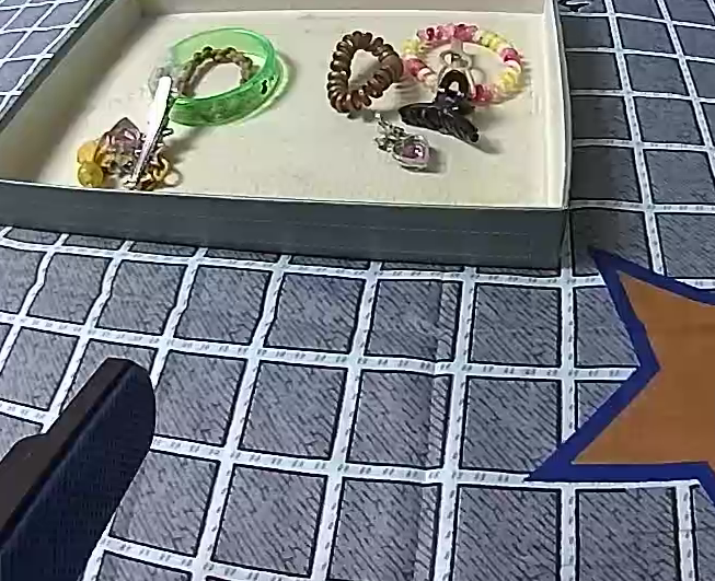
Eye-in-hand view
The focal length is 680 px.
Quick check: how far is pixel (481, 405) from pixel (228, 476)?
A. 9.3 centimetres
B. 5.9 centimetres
A.
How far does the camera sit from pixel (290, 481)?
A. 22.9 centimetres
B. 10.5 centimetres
A.
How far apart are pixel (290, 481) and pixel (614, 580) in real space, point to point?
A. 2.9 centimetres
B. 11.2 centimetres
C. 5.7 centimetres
B.
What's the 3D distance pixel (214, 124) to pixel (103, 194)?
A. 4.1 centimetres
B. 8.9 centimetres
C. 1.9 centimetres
B.
